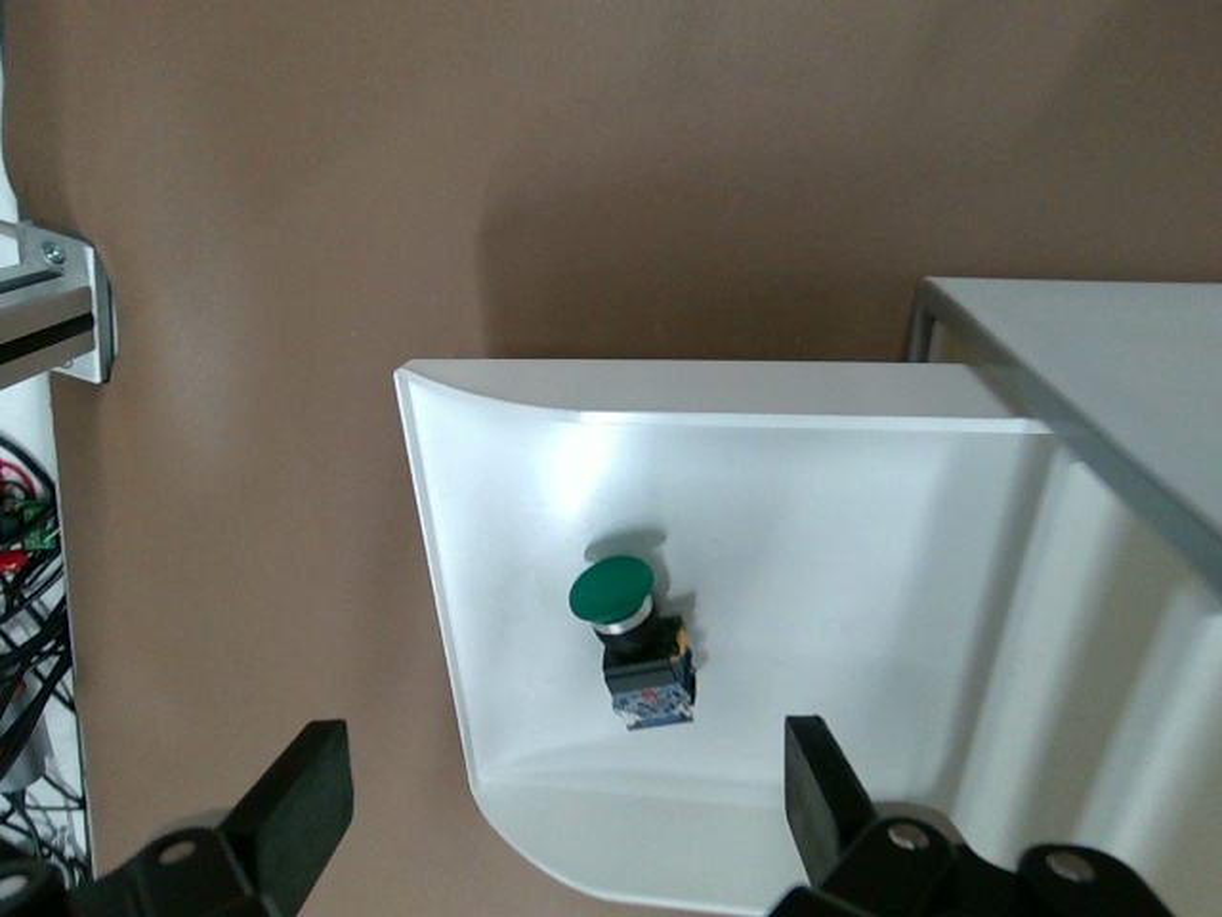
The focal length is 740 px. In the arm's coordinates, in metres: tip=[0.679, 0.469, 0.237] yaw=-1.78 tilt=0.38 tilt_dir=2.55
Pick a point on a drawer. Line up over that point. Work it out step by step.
Drawer: pixel (804, 478)
Spot straight below the gripper: (643, 428)
Offset right in the picture ≈ 0.067 m
Offset up in the picture ≈ -0.018 m
Picture right, in the arm's axes = (cos(yaw), sin(yaw)) = (cos(-1.78), sin(-1.78)) = (-0.208, -0.978)
Picture up, in the arm's axes = (-sin(yaw), cos(yaw)) = (0.978, -0.208)
Move = offset right × picture right + offset up × picture up = 0.067 × (-0.208, -0.978) + (-0.018) × (0.978, -0.208) = (-0.032, -0.062) m
Target = tip + move = (0.679, 0.469) + (-0.032, -0.062) = (0.647, 0.407) m
Length of the move = √((-0.032)² + (-0.062)²) = 0.070 m
Lined up before moving (within 0.02 m)? 0.070 ≥ 0.02, so no
